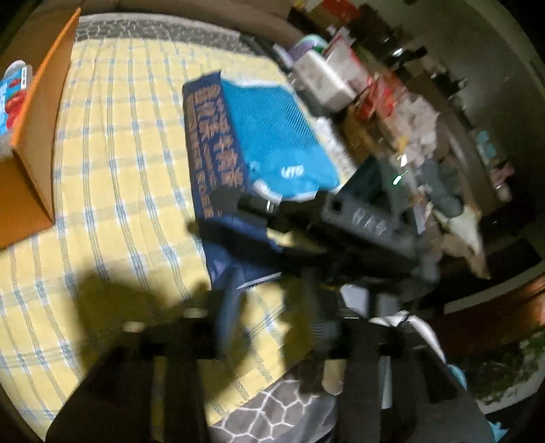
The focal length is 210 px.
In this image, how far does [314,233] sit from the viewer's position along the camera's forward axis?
12.3cm

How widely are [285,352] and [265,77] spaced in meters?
0.477

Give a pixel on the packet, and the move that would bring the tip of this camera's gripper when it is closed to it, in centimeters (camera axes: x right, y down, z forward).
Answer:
(211, 159), offset (-5.4, -8.9, 5.0)

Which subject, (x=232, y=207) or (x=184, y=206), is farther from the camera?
(x=184, y=206)

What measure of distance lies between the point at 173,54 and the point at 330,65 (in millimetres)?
401

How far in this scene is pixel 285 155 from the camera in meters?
0.279

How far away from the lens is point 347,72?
42.3 cm

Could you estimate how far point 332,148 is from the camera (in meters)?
0.423

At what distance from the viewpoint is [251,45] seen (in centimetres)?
41.9

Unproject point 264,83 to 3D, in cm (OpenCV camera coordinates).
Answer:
(-1.0, -23.0, 30.1)

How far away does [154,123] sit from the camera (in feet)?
0.611

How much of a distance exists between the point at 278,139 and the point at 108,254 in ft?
0.830

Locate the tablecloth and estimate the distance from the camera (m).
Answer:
(112, 170), 0.143 m

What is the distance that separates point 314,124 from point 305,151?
0.159 metres

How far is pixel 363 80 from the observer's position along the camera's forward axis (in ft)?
1.404

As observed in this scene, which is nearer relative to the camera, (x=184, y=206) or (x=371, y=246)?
(x=371, y=246)

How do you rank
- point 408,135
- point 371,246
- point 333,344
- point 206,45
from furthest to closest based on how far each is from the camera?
point 408,135 > point 206,45 > point 371,246 > point 333,344

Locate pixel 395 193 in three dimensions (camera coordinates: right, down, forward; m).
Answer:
(0.100, -0.021, 0.147)

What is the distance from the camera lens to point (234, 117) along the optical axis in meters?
0.249
